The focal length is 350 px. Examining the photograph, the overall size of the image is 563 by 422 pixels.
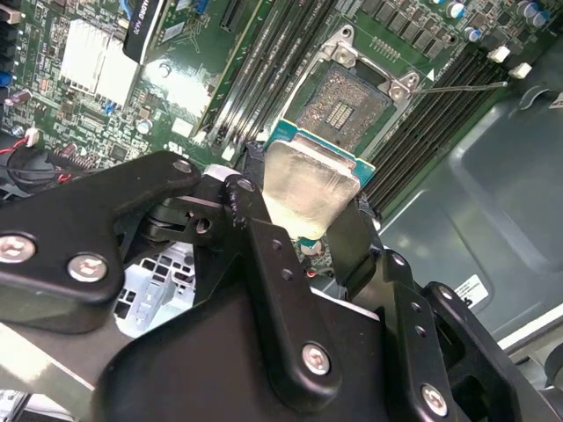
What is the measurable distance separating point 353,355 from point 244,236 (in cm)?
3.7

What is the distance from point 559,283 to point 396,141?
139 millimetres

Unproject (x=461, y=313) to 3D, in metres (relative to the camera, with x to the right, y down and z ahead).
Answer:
(0.055, 0.031, 0.104)

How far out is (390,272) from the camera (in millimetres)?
110

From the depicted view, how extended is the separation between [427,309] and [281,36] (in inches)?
7.55

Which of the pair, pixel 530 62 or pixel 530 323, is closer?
pixel 530 323

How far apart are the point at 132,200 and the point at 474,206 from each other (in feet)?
0.72

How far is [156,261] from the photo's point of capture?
33.3 cm

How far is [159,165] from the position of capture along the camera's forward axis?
3.86 inches

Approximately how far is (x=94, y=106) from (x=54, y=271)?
0.23 meters

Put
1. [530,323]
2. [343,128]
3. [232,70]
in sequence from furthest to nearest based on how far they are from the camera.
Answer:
1. [343,128]
2. [232,70]
3. [530,323]

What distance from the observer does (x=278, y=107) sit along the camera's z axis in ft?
0.82

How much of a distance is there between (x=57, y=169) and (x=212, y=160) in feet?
0.41

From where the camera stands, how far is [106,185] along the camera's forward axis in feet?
0.26

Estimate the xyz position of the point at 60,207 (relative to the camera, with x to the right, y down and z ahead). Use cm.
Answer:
(-4.3, 0.0, 6.8)

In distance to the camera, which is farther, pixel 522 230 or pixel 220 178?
pixel 522 230

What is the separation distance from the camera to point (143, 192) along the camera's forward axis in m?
0.09

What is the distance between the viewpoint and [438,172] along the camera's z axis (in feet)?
0.90

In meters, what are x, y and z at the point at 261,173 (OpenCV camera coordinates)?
(-0.007, -0.013, 0.128)

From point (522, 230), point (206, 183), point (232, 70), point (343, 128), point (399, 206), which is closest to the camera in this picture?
point (206, 183)

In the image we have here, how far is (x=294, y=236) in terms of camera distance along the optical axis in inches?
6.44

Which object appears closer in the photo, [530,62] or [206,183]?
[206,183]

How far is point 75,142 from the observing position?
26.9 cm
